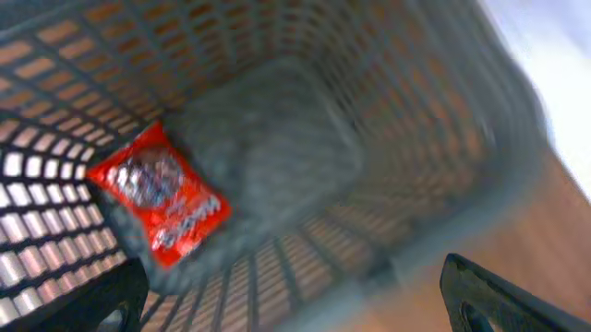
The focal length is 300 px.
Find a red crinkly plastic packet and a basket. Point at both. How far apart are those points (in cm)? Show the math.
Red crinkly plastic packet: at (146, 175), depth: about 37.7 cm
Basket: at (347, 109), depth: about 42.0 cm
Gap in the image plane: about 27.7 cm
Depth gap = 42.0 - 37.7 = 4.3 cm
Straight-line distance = sqrt(gap in the image plane^2 + depth gap^2) = sqrt(27.7^2 + 4.3^2) = 28.0 cm
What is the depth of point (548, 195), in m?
0.517
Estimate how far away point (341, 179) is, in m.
0.441
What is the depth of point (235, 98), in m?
0.433
